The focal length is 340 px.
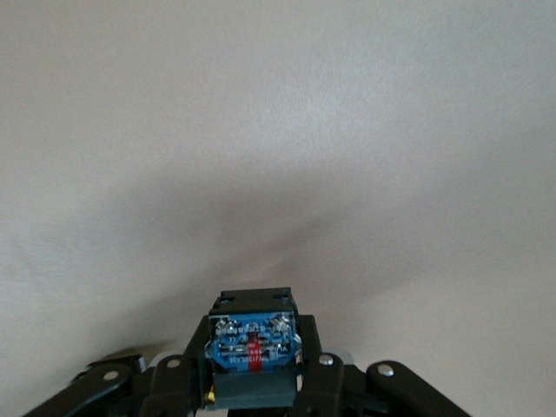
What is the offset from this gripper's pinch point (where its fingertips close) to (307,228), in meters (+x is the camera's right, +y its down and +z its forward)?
(0.026, -0.049, 0.022)

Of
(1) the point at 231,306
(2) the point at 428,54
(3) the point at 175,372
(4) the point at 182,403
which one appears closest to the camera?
(4) the point at 182,403

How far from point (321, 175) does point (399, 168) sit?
0.042 m

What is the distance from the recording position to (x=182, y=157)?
0.592 ft

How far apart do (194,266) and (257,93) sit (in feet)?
0.330

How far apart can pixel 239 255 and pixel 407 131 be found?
114 millimetres

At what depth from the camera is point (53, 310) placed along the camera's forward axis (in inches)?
7.62

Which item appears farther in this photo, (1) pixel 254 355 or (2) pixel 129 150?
(2) pixel 129 150

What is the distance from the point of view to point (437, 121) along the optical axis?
17.7 cm

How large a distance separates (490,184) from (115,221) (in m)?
0.207

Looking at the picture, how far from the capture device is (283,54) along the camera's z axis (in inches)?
6.79

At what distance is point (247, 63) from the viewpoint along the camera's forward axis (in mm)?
173

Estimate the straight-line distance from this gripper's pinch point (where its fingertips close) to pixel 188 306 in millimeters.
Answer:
51

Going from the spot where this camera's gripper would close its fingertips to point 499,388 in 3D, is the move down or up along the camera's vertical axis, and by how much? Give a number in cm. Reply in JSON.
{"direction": "down", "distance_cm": 4.8}

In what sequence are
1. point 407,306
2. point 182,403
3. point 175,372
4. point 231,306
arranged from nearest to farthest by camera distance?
point 182,403 → point 175,372 → point 231,306 → point 407,306

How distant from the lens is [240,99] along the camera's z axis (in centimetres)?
17.6

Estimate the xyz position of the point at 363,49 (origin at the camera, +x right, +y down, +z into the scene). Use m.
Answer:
(0.043, -0.082, 0.172)

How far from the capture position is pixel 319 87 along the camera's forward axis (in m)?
0.175

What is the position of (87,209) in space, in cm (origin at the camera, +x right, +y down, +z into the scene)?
(-10.7, 0.0, 18.5)

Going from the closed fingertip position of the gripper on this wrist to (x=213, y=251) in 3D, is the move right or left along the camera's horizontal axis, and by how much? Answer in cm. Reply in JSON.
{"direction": "left", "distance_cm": 2.7}

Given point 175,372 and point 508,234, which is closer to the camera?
point 175,372

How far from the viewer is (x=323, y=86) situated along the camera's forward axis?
6.88 inches

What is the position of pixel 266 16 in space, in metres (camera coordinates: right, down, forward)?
(-0.007, -0.099, 0.170)

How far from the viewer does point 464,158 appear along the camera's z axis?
0.180 metres

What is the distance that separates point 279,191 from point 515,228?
5.26 inches

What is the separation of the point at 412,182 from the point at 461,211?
0.033 metres

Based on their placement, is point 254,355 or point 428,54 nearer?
point 254,355
